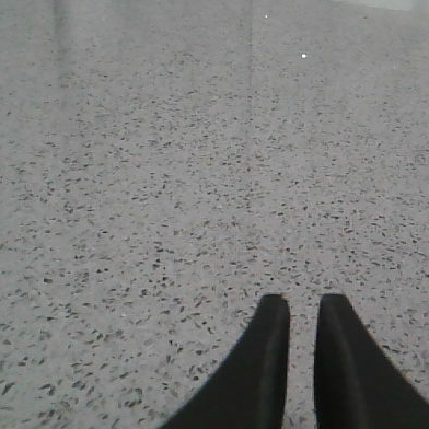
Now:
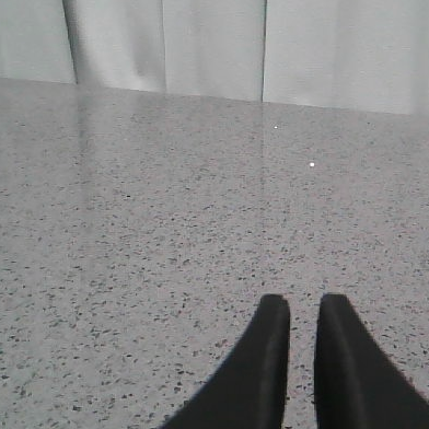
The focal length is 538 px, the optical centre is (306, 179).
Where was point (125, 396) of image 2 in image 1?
[101, 271]
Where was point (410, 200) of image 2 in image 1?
[406, 96]
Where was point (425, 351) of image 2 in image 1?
[414, 240]
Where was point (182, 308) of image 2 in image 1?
[162, 189]
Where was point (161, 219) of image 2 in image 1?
[141, 101]
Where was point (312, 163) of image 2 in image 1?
[304, 55]
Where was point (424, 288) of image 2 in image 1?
[416, 181]
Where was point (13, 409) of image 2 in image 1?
out of view
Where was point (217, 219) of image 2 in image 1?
[200, 104]
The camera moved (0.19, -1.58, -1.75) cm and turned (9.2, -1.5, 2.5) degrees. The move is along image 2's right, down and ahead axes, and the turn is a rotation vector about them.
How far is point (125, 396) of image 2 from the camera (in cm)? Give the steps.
Same point in image 1: (101, 271)
Lens distortion: small
Without the rotation = (101, 271) rotated by (-9.2, 1.5, -2.5) degrees = (115, 371)
Parallax in y = 371 − 396 = -25 px
Pixels from centre = 371 − 179 = 192 px
Depth = (focal length × move down − pixels from centre × move ahead) ÷ parallax = (538 × (-1.58) − 192 × (-1.75)) ÷ (-25) = (-850.04 − (-336)) ÷ (-25) = -514.04 ÷ (-25) = 20.6 cm
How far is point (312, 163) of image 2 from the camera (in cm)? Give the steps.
Same point in image 1: (304, 55)
Lens distortion: small
Without the rotation = (304, 55) rotated by (-9.2, 1.5, -2.5) degrees = (315, 143)
Parallax in y = 143 − 163 = -20 px
Pixels from centre = 143 − 179 = -36 px
Depth = (focal length × move down − pixels from centre × move ahead) ÷ parallax = (538 × (-1.58) − (-36) × (-1.75)) ÷ (-20) = (-850.04 − 63) ÷ (-20) = -913.04 ÷ (-20) = 45.7 cm
